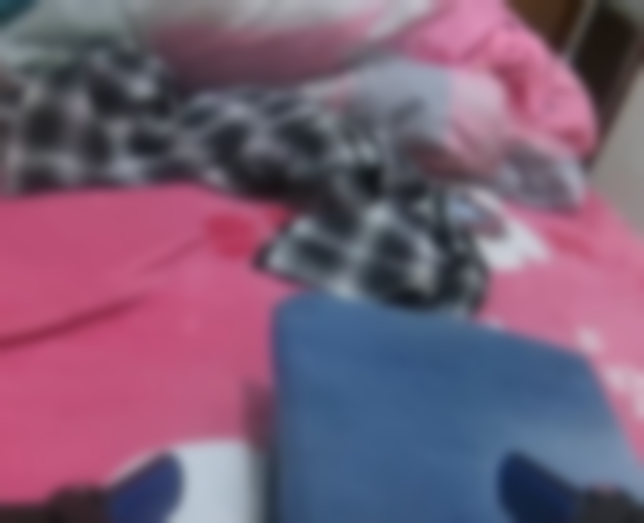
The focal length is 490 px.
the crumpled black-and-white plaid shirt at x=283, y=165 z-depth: 44 centimetres.
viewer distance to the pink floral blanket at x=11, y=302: 24 centimetres.
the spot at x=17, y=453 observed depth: 17 centimetres.
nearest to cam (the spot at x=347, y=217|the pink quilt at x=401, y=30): The spot at x=347, y=217.
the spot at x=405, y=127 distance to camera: 59 centimetres.
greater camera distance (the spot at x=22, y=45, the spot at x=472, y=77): The spot at x=472, y=77.
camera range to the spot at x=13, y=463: 16 centimetres.
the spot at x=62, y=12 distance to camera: 41 centimetres.
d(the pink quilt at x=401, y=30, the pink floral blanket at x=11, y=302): 61 centimetres.
